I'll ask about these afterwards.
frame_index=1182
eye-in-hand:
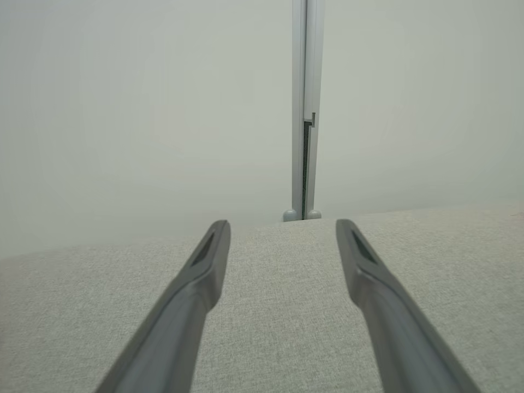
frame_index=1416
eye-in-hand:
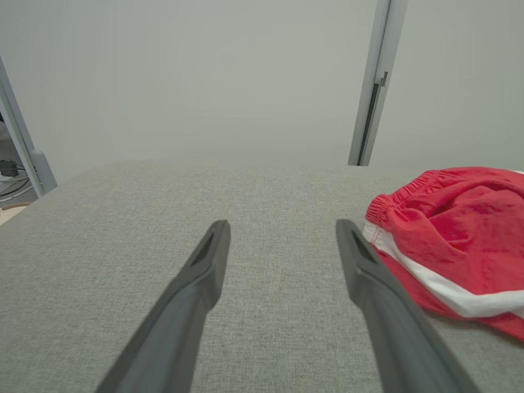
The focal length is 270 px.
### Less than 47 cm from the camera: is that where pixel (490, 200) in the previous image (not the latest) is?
No

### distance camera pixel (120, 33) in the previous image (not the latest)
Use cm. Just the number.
60

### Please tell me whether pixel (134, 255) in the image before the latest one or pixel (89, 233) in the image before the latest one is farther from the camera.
pixel (89, 233) in the image before the latest one

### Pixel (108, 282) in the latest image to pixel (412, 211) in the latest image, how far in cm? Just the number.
28

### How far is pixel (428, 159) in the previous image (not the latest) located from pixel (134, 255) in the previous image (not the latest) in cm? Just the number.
78

